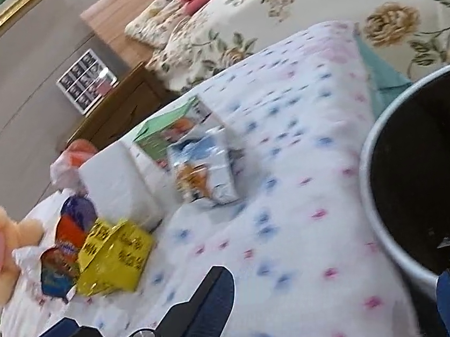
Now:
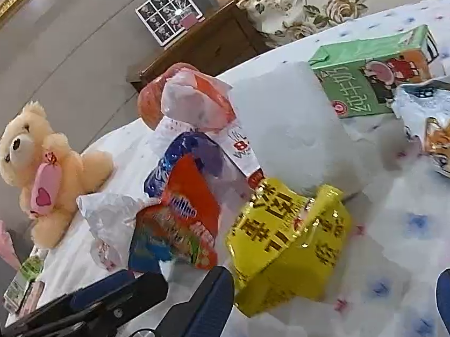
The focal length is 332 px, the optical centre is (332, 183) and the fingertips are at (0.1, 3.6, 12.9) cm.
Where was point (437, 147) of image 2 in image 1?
[178, 184]
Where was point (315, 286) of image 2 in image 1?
[129, 282]
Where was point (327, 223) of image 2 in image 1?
[128, 241]
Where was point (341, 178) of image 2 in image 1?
[141, 213]
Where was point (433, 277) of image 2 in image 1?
[183, 267]
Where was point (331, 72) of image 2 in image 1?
[148, 141]
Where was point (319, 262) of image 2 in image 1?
[125, 265]
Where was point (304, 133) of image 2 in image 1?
[120, 188]
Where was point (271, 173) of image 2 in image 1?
[102, 216]
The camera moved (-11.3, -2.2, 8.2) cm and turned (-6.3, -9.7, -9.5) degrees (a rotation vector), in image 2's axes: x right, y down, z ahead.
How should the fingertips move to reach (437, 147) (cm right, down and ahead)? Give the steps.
Match in image 1: (178, 184)
Lens distortion: too large to triangulate
Depth ≈ 14.2 cm
Right of the camera ≈ 4.7 cm
Down from the camera ≈ -1.6 cm
Offset = (right, down, depth) - fingertips = (4.7, -1.6, 14.2) - (0.1, 3.6, 12.9) = (4.6, -5.2, 1.3) cm
Between the fingers? no
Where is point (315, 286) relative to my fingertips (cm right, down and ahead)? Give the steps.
Match in image 1: (129, 282)
Lens distortion: too large to triangulate
Depth ≈ 14.4 cm
Right of the camera = (x - centre x) × depth / focal length = (315 - 332) × 14.4 / 332 = -0.7 cm
Down from the camera = (y - centre y) × depth / focal length = (286 - 183) × 14.4 / 332 = 4.5 cm
Offset = (right, down, depth) - fingertips = (-0.7, 4.5, 14.4) - (0.1, 3.6, 12.9) = (-0.8, 0.9, 1.5) cm
Between the fingers? maybe
